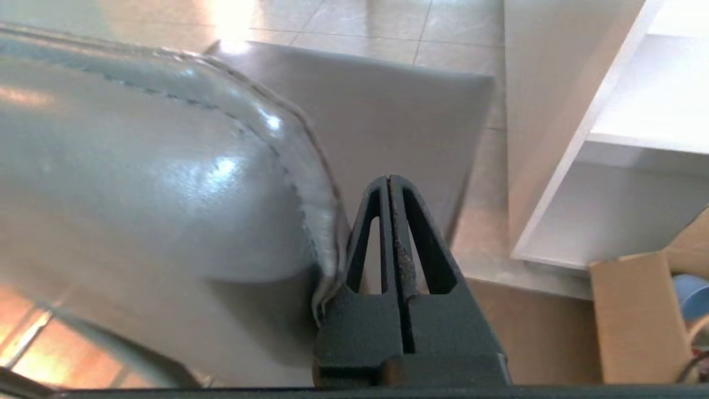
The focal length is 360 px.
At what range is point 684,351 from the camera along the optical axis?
54.8cm

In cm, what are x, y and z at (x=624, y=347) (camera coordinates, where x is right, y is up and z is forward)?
(46.8, -25.3, 61.8)

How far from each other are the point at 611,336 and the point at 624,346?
24mm

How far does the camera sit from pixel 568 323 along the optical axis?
2.367 feet

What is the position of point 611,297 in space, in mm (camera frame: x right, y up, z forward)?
(472, -175, 655)

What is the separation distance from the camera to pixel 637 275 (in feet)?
2.06

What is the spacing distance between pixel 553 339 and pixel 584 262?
0.17 m

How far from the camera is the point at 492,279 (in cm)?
79.1

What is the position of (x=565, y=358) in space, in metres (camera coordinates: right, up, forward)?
(0.405, -0.302, 0.687)

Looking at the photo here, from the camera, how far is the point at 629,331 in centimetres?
61.8

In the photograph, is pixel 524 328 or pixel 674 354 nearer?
pixel 674 354

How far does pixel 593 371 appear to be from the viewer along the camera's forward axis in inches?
26.39

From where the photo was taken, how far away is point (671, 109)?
492 mm

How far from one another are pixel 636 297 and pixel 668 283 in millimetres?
54

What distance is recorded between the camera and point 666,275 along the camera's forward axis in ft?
1.95

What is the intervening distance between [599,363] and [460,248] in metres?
0.34

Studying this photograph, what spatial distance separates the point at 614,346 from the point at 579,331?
8.3cm

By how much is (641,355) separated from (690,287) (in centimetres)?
13.9

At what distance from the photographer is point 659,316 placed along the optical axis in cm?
59.0
